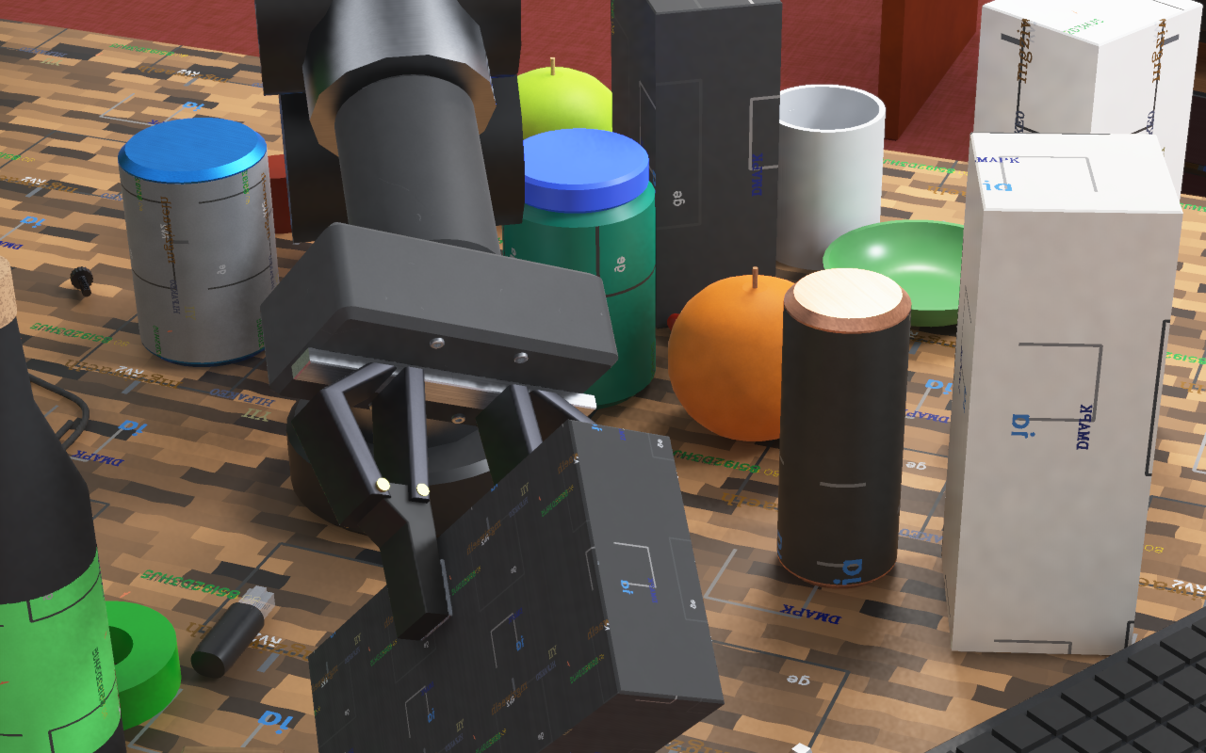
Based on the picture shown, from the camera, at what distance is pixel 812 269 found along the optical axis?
1.291 metres

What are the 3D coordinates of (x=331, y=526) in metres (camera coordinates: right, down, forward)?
(-0.124, 0.069, 1.075)

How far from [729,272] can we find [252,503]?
0.287m

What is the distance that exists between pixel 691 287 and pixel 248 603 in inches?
13.02

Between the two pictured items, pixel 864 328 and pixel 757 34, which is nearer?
pixel 864 328

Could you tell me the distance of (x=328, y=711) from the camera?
2.716 feet

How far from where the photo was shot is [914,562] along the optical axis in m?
1.044

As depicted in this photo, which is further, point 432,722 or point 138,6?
point 138,6

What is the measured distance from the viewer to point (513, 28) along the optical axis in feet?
2.942

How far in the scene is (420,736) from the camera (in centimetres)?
77.2

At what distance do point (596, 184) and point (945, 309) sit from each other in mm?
209

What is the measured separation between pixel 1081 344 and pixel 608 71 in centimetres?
252.7

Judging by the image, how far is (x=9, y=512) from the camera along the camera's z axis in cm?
81.3

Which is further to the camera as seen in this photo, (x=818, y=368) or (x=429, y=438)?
(x=429, y=438)

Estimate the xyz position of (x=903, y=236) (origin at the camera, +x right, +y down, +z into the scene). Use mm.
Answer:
(164, -76, 1286)

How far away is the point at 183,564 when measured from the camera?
105.0cm

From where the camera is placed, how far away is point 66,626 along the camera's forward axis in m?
0.841
